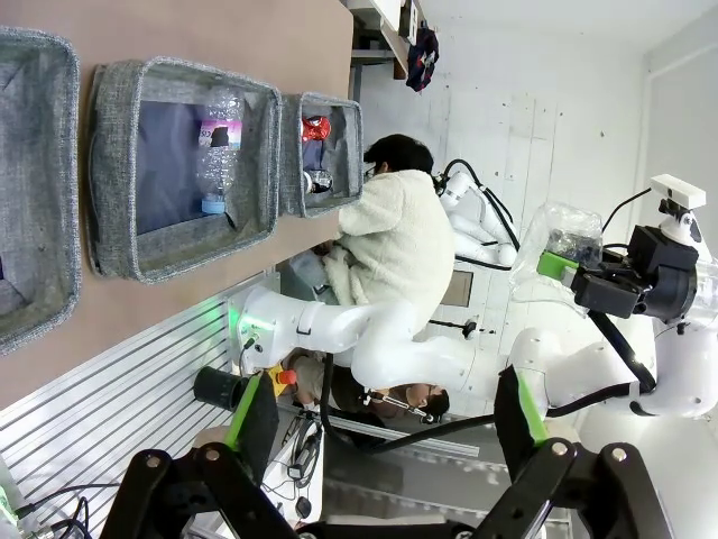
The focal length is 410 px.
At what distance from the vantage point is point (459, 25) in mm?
3069

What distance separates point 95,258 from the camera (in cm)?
36.0

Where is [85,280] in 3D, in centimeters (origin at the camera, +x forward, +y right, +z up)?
(35.8, -29.1, -0.4)

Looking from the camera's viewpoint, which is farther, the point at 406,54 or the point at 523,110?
the point at 523,110

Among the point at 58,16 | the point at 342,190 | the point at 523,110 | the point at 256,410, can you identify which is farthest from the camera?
the point at 523,110

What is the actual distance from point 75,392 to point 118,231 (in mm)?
336

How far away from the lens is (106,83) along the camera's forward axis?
297mm

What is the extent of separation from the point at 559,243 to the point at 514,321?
137.09 inches

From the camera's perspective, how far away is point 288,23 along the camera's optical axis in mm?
636

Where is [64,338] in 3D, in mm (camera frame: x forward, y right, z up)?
(335, -307, -64)

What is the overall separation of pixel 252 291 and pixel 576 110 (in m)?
3.255

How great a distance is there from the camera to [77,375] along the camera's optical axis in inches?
19.44

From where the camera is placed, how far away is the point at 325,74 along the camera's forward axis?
832 millimetres

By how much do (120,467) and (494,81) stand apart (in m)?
3.622

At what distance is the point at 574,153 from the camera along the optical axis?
307.8 centimetres

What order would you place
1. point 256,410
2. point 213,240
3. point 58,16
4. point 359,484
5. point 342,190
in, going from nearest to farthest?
point 256,410 → point 58,16 → point 213,240 → point 342,190 → point 359,484

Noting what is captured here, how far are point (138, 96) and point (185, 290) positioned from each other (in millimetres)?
301

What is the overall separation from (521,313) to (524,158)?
1.394 metres

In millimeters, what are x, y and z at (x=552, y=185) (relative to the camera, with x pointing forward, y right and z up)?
(3220, 1643, 783)

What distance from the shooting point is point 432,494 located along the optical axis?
328.6cm

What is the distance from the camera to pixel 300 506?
1.116 metres

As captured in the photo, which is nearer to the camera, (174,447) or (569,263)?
(569,263)
